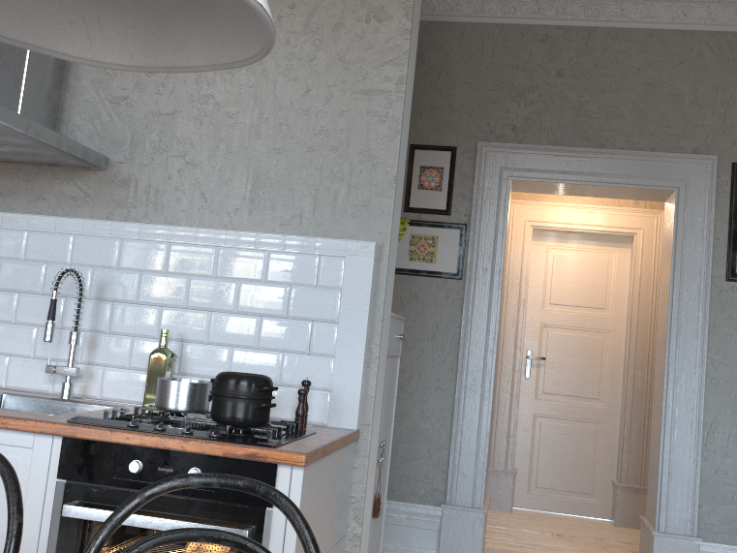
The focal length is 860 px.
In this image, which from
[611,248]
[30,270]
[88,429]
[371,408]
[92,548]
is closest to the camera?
[92,548]

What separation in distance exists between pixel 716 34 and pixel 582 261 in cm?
234

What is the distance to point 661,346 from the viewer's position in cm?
492

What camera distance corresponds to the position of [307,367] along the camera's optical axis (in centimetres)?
304

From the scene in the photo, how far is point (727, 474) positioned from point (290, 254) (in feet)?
9.66

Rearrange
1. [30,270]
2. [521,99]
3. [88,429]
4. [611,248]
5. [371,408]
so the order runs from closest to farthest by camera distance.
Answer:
[88,429], [371,408], [30,270], [521,99], [611,248]

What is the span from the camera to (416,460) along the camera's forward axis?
494 centimetres

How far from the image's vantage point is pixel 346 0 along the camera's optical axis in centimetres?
320

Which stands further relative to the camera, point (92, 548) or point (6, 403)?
point (6, 403)

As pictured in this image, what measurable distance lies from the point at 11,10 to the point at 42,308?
2.46 m

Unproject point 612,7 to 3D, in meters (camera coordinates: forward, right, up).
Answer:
(4.96, 1.43, 1.58)

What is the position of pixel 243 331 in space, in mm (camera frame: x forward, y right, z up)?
(3097, -448, -197)

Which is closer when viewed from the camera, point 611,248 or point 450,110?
point 450,110

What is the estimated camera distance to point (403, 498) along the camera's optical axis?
4939 millimetres

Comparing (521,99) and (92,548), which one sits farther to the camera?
(521,99)

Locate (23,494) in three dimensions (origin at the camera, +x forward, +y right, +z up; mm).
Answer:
(2440, -964, -609)

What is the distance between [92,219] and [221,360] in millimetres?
741

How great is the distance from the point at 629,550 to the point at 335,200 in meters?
3.68

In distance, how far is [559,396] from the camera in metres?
6.76

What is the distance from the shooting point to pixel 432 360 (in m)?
4.98

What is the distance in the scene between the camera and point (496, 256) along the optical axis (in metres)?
4.96

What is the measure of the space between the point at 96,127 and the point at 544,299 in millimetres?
4367

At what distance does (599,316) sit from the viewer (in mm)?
6762
